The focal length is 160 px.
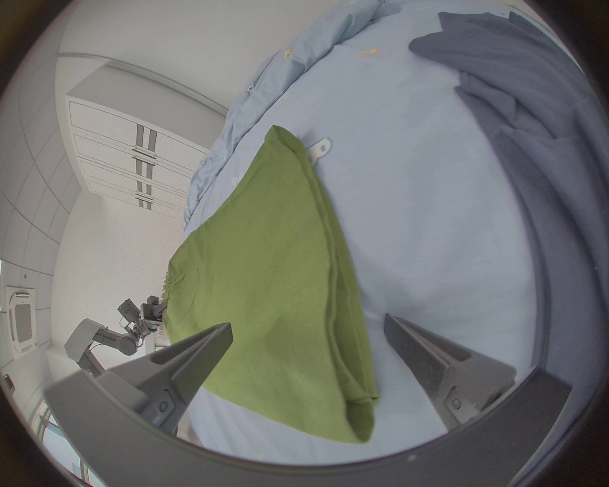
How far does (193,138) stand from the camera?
97.0cm

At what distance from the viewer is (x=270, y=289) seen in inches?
4.74

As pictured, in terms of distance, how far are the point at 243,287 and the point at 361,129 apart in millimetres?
176

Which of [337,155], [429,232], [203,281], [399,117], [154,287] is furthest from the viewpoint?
[154,287]

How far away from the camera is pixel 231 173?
1.291ft

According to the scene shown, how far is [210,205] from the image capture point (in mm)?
480

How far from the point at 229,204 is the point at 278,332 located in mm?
212

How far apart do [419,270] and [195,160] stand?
1.607 m

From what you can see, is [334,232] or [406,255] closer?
[406,255]

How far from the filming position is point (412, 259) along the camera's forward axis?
7.3 cm

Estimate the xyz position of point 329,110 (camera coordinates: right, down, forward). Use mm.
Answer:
(30, -157, 159)

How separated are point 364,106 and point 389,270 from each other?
0.149 m

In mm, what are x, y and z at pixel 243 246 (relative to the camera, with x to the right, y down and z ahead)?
(-65, 2, 170)

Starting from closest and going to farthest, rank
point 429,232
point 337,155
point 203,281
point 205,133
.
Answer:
point 429,232 → point 337,155 → point 203,281 → point 205,133

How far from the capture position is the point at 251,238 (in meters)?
0.162

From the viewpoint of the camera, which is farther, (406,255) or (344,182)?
(344,182)

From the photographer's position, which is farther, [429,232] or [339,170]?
[339,170]

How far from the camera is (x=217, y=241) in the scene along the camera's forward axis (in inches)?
9.13

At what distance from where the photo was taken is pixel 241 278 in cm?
15.4

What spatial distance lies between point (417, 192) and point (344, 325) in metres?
0.084

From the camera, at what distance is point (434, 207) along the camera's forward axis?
7.1cm

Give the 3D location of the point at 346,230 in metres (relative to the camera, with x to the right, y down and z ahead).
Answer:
(0.028, -0.009, 0.106)
